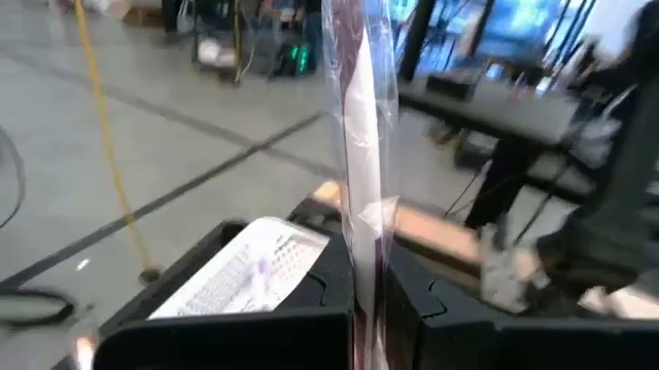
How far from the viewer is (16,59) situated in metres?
3.312

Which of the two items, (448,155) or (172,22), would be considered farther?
(172,22)

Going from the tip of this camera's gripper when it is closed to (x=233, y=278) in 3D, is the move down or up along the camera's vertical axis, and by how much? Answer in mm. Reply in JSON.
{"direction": "down", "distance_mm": 78}

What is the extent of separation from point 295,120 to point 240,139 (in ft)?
2.346

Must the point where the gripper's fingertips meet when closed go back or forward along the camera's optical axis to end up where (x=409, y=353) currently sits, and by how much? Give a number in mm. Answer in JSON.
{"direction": "back", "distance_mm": 44}

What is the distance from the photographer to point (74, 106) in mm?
2660

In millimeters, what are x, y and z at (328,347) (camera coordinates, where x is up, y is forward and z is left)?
(-17, 36, 0)

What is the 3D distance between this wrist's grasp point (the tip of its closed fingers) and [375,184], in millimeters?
31

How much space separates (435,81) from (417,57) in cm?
9.7

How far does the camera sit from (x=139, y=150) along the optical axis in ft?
7.475

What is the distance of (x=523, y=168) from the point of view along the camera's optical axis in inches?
29.73

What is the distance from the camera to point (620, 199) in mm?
369

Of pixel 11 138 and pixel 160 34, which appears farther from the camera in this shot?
pixel 160 34

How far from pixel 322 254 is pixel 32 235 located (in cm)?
193.4

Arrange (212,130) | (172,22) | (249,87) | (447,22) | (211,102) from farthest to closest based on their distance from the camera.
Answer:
(172,22)
(249,87)
(211,102)
(212,130)
(447,22)

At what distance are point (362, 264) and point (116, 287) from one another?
156.6cm

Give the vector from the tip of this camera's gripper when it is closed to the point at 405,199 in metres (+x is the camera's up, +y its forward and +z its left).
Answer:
(-0.062, 2.266, -0.508)

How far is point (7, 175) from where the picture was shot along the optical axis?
1799 mm

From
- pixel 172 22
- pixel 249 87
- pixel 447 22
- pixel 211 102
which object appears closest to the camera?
pixel 447 22

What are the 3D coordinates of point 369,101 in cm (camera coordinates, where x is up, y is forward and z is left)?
(2.2, 8.4, -0.9)

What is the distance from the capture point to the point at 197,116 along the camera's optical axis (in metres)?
2.927

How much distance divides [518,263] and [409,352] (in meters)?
0.518

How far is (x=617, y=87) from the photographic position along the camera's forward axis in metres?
0.398

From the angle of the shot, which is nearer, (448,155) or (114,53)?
(448,155)

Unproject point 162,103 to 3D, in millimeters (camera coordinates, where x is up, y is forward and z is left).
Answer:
(782, 3032, 1557)

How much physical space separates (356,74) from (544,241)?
0.436 m

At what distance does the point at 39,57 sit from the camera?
11.430 ft
